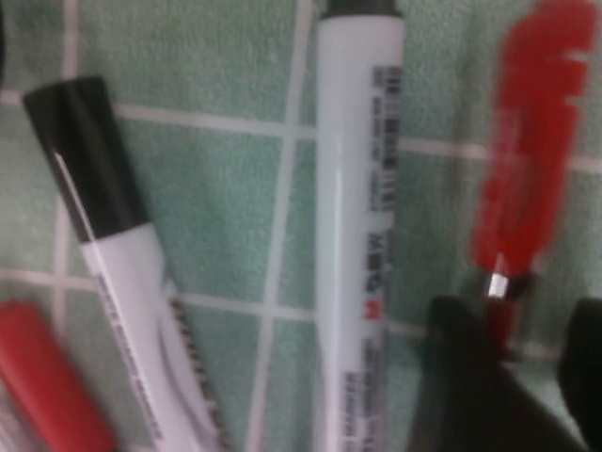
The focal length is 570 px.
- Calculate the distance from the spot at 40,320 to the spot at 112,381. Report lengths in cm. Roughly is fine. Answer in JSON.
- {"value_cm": 2}
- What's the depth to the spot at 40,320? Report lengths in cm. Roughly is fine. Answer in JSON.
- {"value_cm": 13}
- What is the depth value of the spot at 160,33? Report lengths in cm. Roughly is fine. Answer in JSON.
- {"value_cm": 12}
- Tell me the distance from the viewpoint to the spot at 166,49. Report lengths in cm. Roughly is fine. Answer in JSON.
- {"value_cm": 12}
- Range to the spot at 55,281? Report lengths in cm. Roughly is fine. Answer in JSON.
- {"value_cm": 13}
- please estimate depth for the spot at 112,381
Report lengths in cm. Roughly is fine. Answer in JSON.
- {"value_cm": 14}
